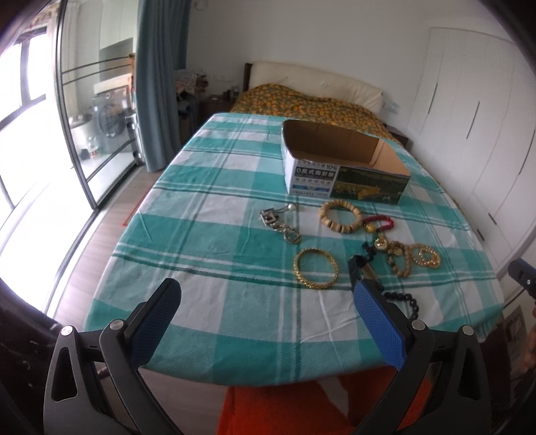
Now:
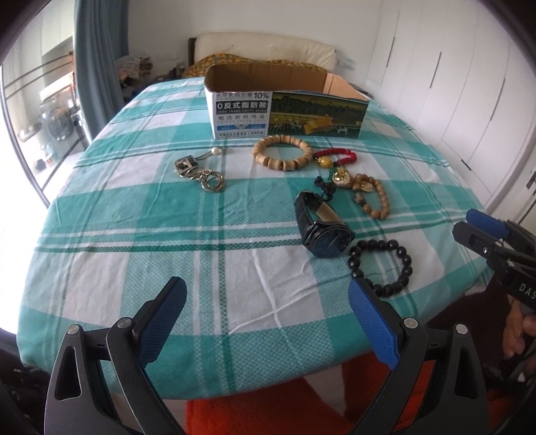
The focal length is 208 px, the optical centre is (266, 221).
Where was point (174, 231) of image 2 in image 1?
[265, 269]
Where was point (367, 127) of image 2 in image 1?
[405, 193]
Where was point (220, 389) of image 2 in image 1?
[288, 378]
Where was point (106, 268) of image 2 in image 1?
[207, 288]
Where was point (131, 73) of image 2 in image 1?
[187, 87]
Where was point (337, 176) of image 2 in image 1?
[378, 242]
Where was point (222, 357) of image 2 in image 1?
[294, 356]
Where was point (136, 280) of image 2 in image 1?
[235, 301]
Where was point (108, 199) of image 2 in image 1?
[202, 230]
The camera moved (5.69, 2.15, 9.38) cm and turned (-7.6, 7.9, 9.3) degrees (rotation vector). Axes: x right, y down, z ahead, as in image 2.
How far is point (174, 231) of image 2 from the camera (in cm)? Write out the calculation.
In image 1: (265, 269)
Lens distortion: too large to triangulate
Depth: about 18.8 cm
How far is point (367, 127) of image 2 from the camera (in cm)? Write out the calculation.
In image 1: (405, 193)
Lens distortion: too large to triangulate
Depth: about 41.3 cm
